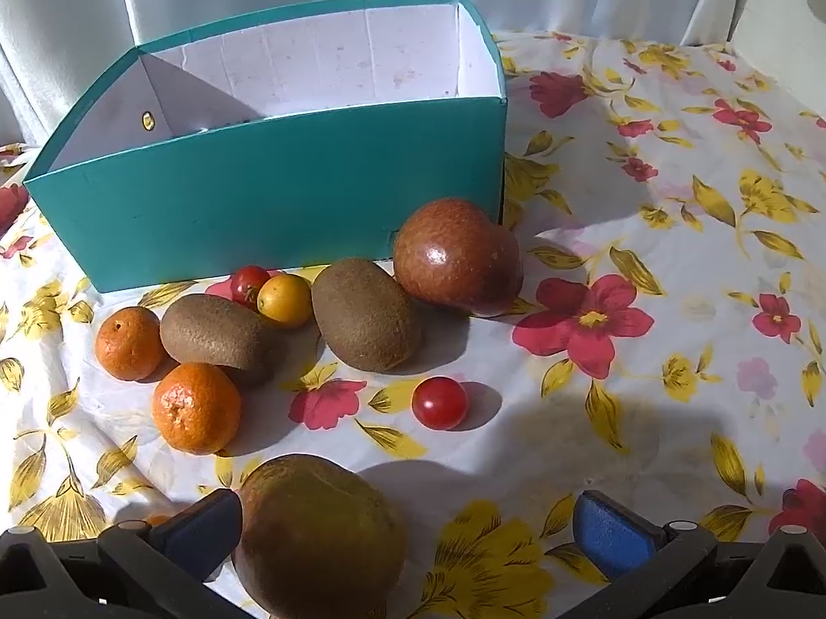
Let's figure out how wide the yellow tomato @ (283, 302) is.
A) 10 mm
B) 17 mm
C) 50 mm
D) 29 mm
D
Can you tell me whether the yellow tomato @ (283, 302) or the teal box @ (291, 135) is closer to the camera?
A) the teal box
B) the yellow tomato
A
